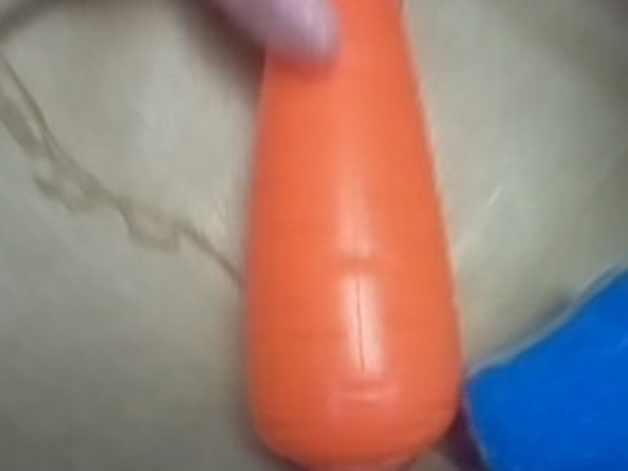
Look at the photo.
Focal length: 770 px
the point at x=337, y=364 depth: 0.10 meters
the carrot near x=344, y=280 z-depth: 0.10 meters
Distance (the point at x=589, y=101, the carrot near x=344, y=280): 0.06 meters
measured depth of the point at x=400, y=437: 0.10 meters
point-to-point distance the point at x=400, y=437–the point at x=201, y=148: 0.05 meters
greater camera distance (the point at x=201, y=148, the point at x=615, y=453): the point at x=201, y=148
more distant: the point at x=591, y=353 or the point at x=176, y=54: the point at x=176, y=54
